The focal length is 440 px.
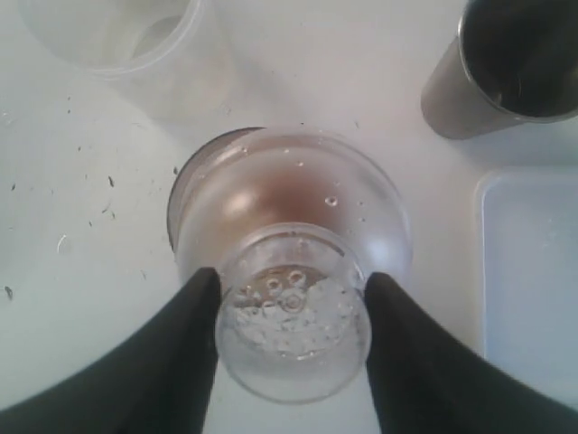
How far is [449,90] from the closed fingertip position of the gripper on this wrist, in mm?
218

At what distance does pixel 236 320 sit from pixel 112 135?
305 mm

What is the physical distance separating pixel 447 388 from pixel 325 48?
33.2 centimetres

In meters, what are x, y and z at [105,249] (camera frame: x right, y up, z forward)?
(-0.146, -0.041, 0.358)

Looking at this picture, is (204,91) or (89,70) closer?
(89,70)

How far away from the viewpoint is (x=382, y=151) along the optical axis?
14.01 inches

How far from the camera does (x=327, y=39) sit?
1.201ft

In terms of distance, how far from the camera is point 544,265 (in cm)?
34.4

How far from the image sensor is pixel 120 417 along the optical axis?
6.2cm

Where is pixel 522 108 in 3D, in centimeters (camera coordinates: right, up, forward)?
(16.7, 6.3, 31.9)

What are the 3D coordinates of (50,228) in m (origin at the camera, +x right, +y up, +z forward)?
(-0.191, -0.025, 0.361)

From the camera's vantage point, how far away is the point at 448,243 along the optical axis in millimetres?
348

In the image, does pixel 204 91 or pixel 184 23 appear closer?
pixel 184 23

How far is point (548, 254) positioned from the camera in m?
0.345

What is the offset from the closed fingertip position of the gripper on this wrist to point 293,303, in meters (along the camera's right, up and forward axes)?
(0.000, 0.010, -0.019)

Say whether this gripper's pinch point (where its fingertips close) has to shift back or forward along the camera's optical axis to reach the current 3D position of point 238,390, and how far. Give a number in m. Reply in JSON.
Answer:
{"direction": "back", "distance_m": 0.054}

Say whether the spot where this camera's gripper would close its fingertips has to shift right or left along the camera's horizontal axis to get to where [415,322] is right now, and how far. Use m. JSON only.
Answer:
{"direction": "right", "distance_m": 0.025}

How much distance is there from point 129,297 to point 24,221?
4.16 inches

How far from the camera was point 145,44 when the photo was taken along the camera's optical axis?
0.369 m

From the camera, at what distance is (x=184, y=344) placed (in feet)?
0.288

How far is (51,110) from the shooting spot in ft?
1.212

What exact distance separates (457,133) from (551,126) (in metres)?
0.086

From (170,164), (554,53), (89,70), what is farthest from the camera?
(170,164)

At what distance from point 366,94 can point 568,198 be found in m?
0.176

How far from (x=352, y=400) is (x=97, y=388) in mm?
39

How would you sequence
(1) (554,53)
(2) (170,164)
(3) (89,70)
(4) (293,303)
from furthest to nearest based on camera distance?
(2) (170,164) > (1) (554,53) > (3) (89,70) > (4) (293,303)
